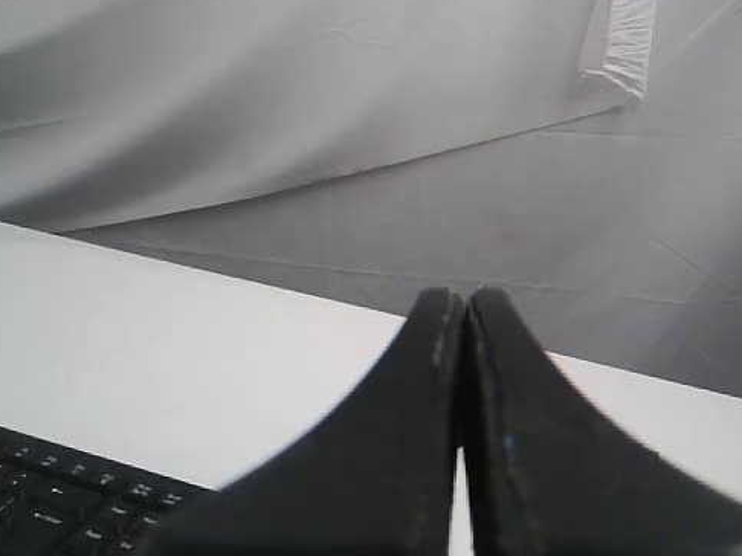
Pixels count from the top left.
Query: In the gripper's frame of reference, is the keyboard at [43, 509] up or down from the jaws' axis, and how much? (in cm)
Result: The gripper should go 22.8 centimetres down.
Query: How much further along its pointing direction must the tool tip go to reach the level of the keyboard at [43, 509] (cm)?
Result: The keyboard at [43, 509]: 20.8 centimetres.
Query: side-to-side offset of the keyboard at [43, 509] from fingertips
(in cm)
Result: Something like 21.1 centimetres to the left.
